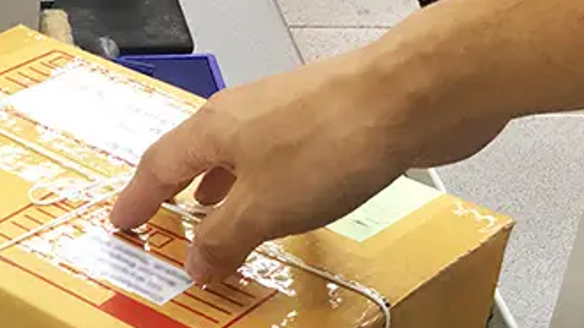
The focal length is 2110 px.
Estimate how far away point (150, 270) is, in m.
0.915
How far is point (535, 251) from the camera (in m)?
1.322
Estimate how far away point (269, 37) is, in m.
1.447
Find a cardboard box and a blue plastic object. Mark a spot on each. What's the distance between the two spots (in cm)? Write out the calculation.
Cardboard box: pixel (101, 314), depth ≈ 88.3 cm
Blue plastic object: pixel (180, 71), depth ≈ 134.5 cm
Difference in the image plane ≈ 18.2 cm
Depth difference = 134.5 − 88.3 = 46.2 cm
Distance = √(difference in the image plane² + depth difference²) = √(18.2² + 46.2²) = 49.7 cm
